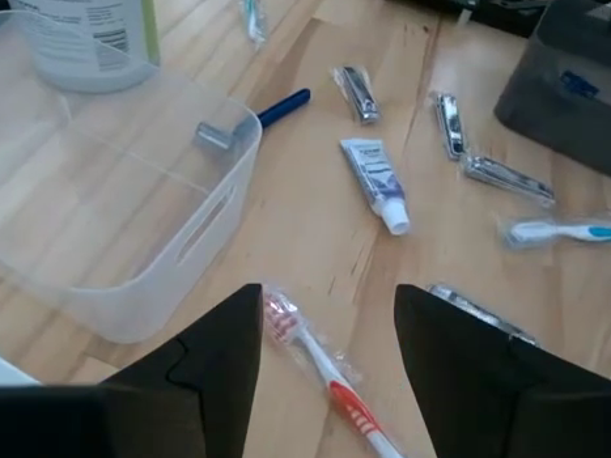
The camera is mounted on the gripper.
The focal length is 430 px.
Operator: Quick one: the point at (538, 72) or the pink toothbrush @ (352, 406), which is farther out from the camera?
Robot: the point at (538, 72)
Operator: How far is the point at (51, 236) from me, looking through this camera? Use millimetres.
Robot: 263 mm
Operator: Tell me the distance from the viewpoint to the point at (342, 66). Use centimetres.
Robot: 43.0 cm
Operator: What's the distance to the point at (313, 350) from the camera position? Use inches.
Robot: 9.8 in
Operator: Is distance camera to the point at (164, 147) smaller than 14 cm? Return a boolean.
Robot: false
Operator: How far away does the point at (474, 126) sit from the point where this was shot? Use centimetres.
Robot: 40.8 cm
